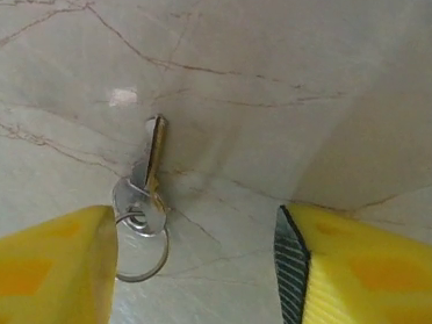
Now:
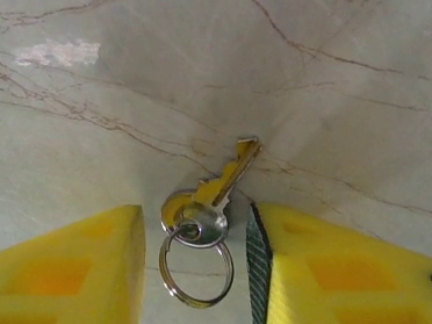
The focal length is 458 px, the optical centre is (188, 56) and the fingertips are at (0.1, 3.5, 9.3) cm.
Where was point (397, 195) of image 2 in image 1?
[282, 189]
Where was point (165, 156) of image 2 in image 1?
[85, 165]
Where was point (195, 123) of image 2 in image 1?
[98, 134]
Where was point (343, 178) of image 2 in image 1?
[230, 176]
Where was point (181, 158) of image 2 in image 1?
[98, 166]
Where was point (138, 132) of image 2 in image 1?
[60, 146]
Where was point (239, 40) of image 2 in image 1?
[107, 59]
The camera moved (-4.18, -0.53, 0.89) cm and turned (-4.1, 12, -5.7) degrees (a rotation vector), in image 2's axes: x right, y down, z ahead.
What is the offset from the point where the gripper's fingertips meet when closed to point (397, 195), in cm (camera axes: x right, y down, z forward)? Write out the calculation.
Same point in image 1: (282, 189)
Lens distortion: small
Corrected for the turn = (282, 189) rotated by (4.1, -12, 5.7) degrees = (173, 156)
Disparity in x = 173 - 397 = -224 px
Pixels from centre = 173 - 188 = -15 px
Depth = (focal length * move right - pixels from centre * move ahead) / disparity = (458 * (-4.18) - (-15) * 0.89) / (-224) = (-1914.44 - (-13.35)) / (-224) = -1901.09 / (-224) = 8.5 cm
Right of the camera = (x - centre x) * depth / focal length = (397 - 188) * 8.5 / 458 = 3.9 cm
Down from the camera = (y - centre y) * depth / focal length = (195 - 56) * 8.5 / 458 = 2.6 cm
From the fingertips = (right, down, depth) - fingertips = (3.9, 2.6, 8.5) - (0.1, 3.5, 9.3) = (3.8, -0.9, -0.8) cm
Is that point where the fingertips would close? maybe
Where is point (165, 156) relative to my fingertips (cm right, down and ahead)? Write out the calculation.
Same point in image 1: (85, 165)
Lens distortion: small
Corrected for the turn = (85, 165) rotated by (4.1, -12, 5.7) degrees = (-30, 121)
Disparity in x = -30 - 165 = -195 px
Pixels from centre = -30 - 188 = -218 px
Depth = (focal length * move right - pixels from centre * move ahead) / disparity = (458 * (-4.18) - (-218) * 0.89) / (-195) = (-1914.44 - (-194.02)) / (-195) = -1720.42 / (-195) = 8.8 cm
Right of the camera = (x - centre x) * depth / focal length = (165 - 188) * 8.8 / 458 = -0.4 cm
Down from the camera = (y - centre y) * depth / focal length = (156 - 56) * 8.8 / 458 = 1.9 cm
From the fingertips = (right, down, depth) - fingertips = (-0.4, 1.9, 8.8) - (0.1, 3.5, 9.3) = (-0.5, -1.6, -0.5) cm
Is that point where the fingertips would close? maybe
